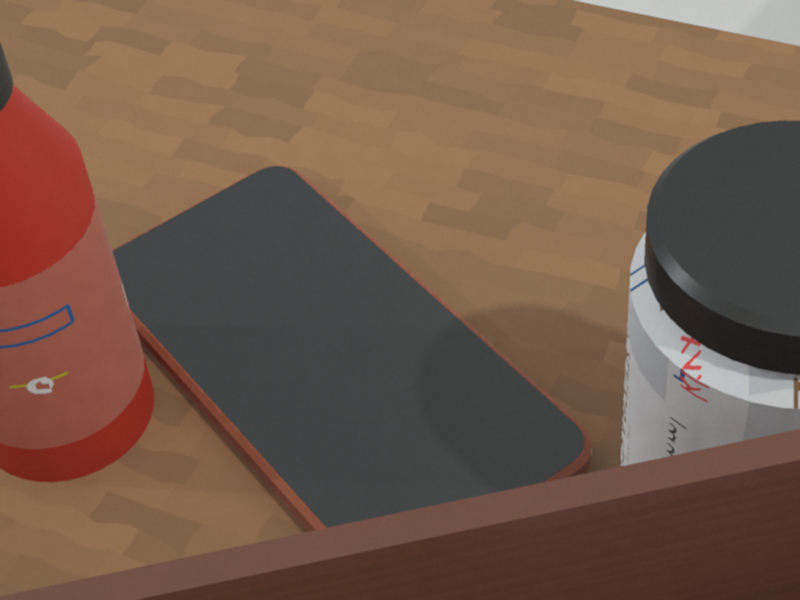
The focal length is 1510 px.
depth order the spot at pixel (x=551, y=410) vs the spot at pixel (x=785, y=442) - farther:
spot at pixel (x=551, y=410)
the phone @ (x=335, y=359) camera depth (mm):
419
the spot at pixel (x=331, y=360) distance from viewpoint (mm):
419
